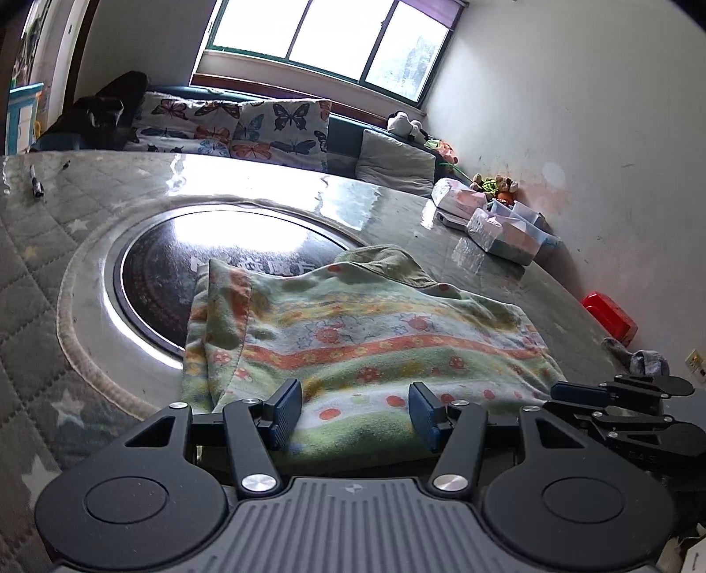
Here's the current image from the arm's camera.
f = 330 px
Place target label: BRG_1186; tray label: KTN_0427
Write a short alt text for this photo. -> A gripper reaches toward a folded, patterned piece of clothing on a table in a bright room with a window.
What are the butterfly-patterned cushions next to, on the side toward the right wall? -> A plain pale cushion
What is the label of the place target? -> The place target's label is BRG_1186.
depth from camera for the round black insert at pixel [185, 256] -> 24 cm
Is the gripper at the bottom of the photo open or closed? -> It is open.
